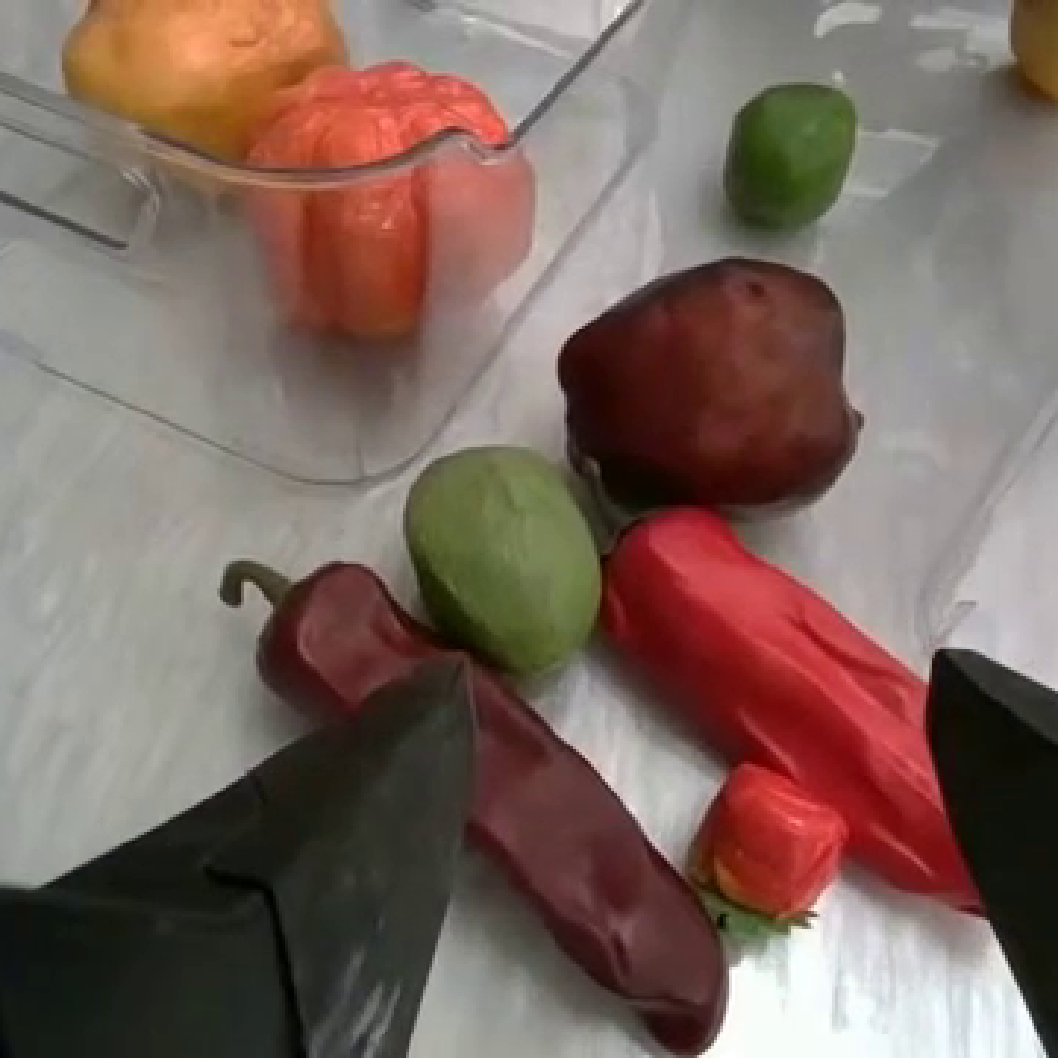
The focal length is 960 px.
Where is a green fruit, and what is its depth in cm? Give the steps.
Location: (501, 559)
Edges: (476, 448), (537, 678)
Apparent size = √((537 − 476)² + (678 − 448)²) = 238 px
Real size ≈ 5.4 cm
Distance from the camera = focal length × real size ÷ apparent size = 960 × 5.4 ÷ 238 = 21.8 cm
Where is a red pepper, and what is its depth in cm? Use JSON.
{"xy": [780, 692], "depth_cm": 21.4}
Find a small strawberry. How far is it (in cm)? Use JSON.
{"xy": [771, 847], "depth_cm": 19.6}
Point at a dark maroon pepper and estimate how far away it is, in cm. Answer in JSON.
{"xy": [501, 800], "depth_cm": 18.2}
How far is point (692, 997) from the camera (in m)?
0.183
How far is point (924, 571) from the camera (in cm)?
27.0
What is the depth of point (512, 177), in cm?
23.2
